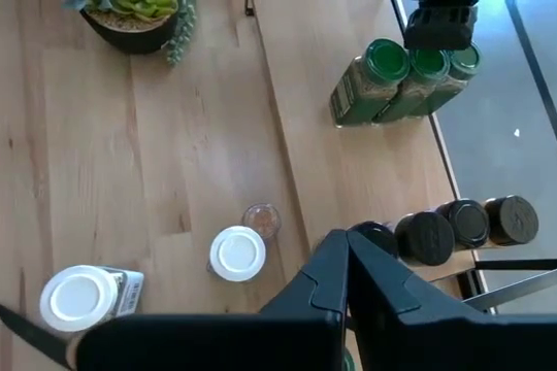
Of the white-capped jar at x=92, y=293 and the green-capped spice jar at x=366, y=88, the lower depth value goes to the white-capped jar.
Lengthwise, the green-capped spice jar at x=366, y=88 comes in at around 107 mm.
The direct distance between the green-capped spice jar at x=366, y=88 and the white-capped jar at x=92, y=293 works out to 280 mm.
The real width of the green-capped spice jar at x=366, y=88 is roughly 52 mm.
